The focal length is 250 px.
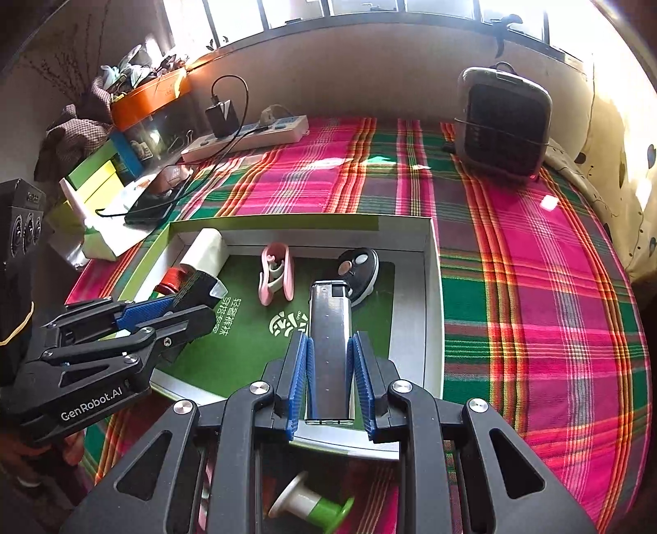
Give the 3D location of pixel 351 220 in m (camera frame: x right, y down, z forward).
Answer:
(0.018, -0.039, 0.176)

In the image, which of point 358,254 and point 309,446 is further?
point 358,254

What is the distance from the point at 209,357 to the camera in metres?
0.160

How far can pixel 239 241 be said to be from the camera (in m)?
0.210

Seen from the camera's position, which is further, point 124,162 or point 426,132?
point 124,162

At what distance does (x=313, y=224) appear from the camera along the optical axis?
186 millimetres

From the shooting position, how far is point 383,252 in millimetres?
185

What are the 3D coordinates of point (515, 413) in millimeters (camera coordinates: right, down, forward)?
(114, 84, 104)

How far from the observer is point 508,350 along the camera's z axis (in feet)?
0.422

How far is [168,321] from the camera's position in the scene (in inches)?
4.75

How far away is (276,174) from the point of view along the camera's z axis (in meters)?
0.296

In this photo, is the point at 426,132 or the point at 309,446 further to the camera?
the point at 426,132

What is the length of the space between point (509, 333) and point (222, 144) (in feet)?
1.580

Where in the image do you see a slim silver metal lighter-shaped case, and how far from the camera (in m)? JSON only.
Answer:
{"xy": [330, 349], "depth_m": 0.117}

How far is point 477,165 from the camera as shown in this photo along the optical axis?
0.244 metres

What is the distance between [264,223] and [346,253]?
7.1 centimetres

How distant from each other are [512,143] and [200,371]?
1.212 ft

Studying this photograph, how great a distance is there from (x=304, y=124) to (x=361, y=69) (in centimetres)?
16.4
